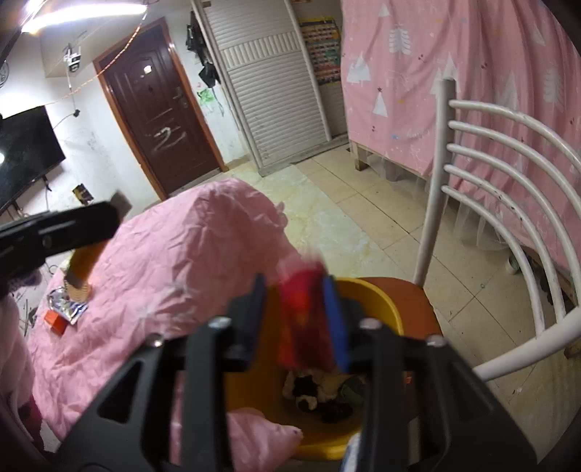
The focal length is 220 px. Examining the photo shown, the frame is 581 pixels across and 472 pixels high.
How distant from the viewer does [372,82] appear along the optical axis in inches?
40.91

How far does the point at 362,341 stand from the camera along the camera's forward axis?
72 millimetres

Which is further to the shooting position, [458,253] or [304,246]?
[304,246]

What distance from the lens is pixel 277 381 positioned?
33.4cm

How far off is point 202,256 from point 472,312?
100.6 centimetres

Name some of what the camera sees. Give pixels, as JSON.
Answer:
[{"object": "red sock", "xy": [303, 320]}]

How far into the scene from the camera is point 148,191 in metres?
2.213

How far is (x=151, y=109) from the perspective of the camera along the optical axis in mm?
1780

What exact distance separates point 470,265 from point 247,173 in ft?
6.769

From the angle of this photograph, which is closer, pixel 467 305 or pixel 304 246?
pixel 467 305

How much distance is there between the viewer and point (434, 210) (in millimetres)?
337

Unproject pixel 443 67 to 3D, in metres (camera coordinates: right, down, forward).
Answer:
(0.662, -0.717, 0.626)

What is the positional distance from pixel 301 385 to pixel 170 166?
8.416ft

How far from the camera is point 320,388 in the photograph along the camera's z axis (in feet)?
1.045

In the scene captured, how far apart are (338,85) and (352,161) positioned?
78.7 centimetres

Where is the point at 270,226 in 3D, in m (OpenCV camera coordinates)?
(-0.038, -0.004, 0.362)

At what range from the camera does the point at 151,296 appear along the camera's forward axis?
0.169m

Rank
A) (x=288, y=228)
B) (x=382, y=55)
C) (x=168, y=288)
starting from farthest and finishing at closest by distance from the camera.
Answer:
1. (x=288, y=228)
2. (x=382, y=55)
3. (x=168, y=288)
